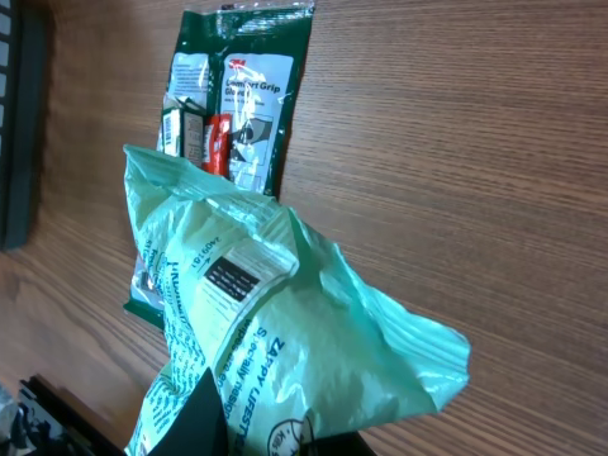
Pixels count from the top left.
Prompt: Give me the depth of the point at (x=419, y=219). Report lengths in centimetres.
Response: Somewhere near 28.1 centimetres.

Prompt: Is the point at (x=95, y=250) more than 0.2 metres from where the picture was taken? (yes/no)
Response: Yes

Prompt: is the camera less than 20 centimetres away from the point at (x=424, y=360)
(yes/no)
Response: Yes

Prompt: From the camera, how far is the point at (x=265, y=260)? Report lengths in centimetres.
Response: About 9.1 centimetres from the camera.

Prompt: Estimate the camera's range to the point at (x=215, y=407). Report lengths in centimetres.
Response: Around 6.9 centimetres.

